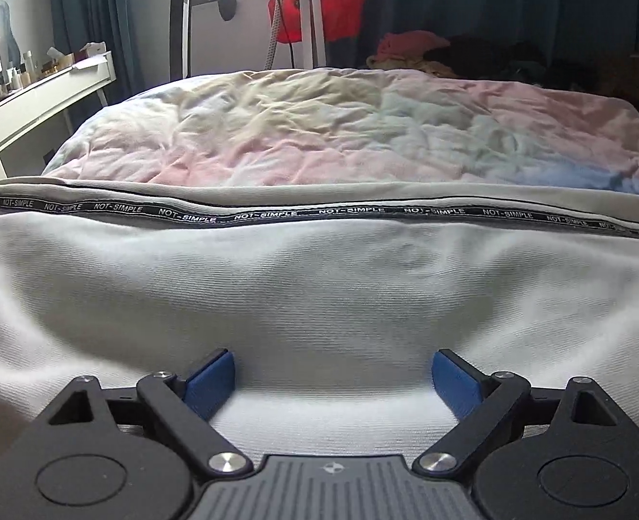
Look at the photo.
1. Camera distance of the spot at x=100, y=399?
Approximately 7.8 centimetres.
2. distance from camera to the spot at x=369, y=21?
129.7 centimetres or so.
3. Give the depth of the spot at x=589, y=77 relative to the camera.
122.8 centimetres or so.
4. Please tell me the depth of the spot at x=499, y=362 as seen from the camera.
Depth: 15.1 centimetres.
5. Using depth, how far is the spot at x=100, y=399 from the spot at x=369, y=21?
Close to 164.5 centimetres.
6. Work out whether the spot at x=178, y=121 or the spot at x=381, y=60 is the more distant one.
The spot at x=381, y=60.
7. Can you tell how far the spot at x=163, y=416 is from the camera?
7.5 centimetres from the camera.
